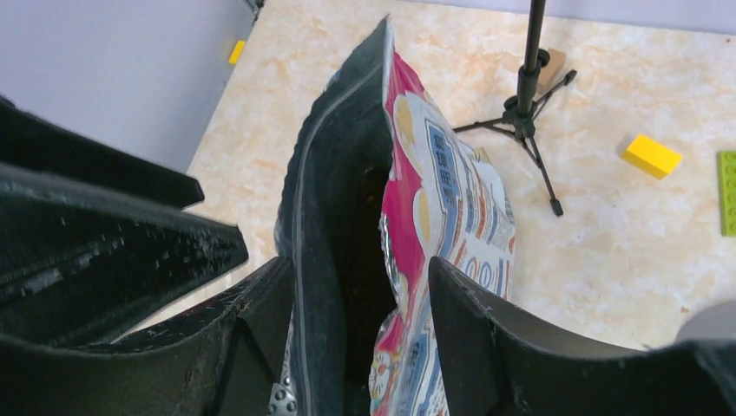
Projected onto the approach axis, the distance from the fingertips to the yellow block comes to 9.4 inches.
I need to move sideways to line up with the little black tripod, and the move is 6.3 inches right.
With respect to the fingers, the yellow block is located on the right.
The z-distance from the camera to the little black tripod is 14.1 inches.
